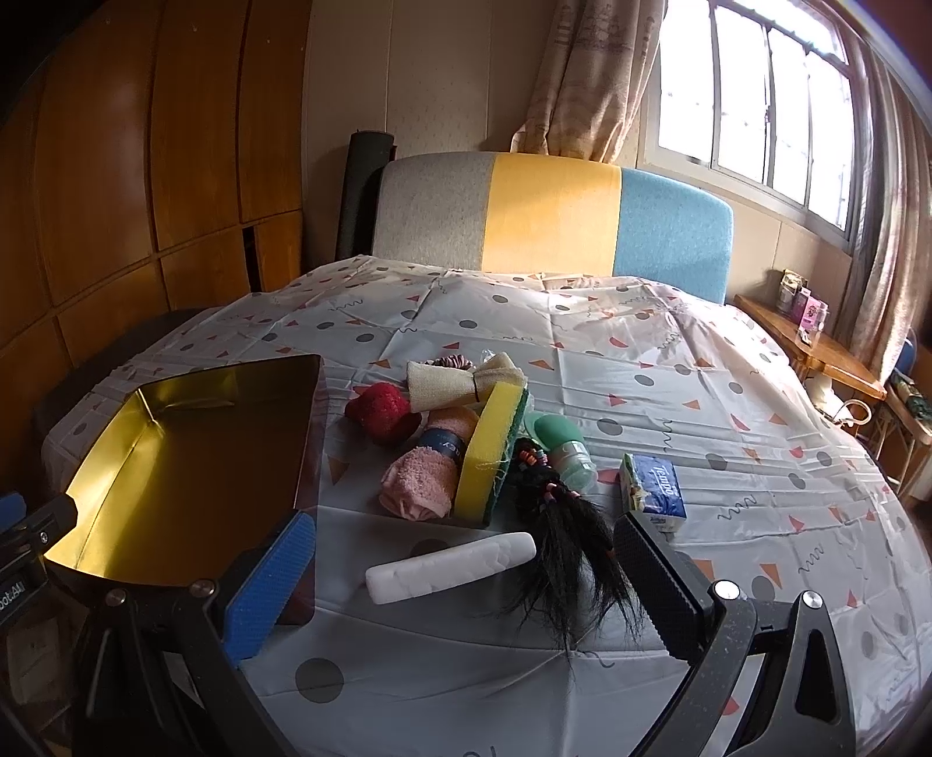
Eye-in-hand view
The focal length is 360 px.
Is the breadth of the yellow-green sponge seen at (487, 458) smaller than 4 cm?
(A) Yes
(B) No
(A)
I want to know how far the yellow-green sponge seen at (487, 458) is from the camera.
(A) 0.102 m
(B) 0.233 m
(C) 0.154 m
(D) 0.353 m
(B)
